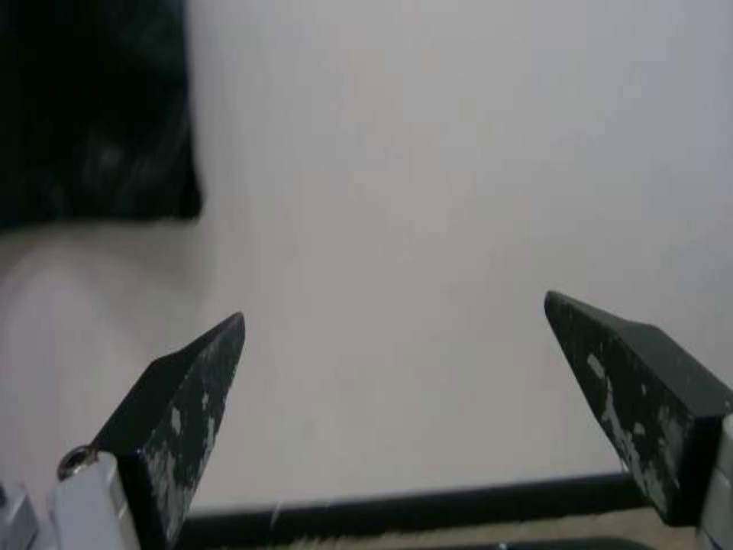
What's the range from the camera to point (515, 182) (inches)? A rough figure will do.
Answer:
The range from the camera to point (515, 182) is 20 inches.
How far is point (308, 99) to point (591, 50) (inches)? A rough figure will do.
Answer:
Measured in 3D, the distance from point (308, 99) to point (591, 50) is 14 inches.
how far away is point (515, 182) from point (468, 232)
Measure in inches. A rough figure will do.
Answer:
The vector from point (468, 232) to point (515, 182) has a length of 3 inches.
I'd like to know the distance between point (272, 260) and point (515, 431). Measure in inches. A rough figure will do.
Answer:
The 3D distance between point (272, 260) and point (515, 431) comes to 17 inches.
